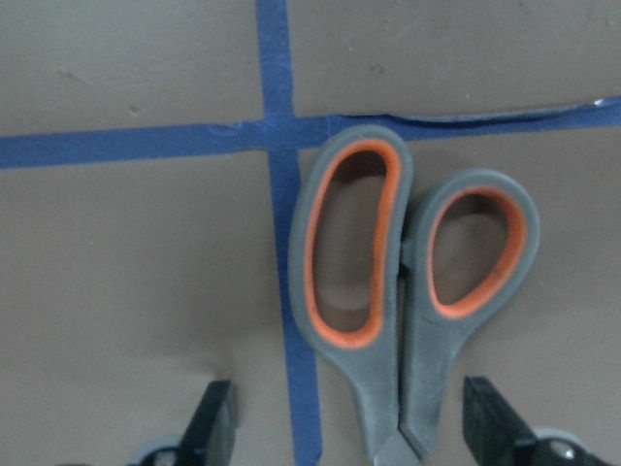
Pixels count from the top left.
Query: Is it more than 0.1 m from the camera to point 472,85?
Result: yes
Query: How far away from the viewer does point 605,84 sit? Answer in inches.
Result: 6.1 in
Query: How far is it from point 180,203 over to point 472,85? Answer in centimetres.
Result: 10.3 cm
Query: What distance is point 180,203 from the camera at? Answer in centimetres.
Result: 14.4 cm
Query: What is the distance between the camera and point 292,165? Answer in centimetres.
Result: 14.6 cm
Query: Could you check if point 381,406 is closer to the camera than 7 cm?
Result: no
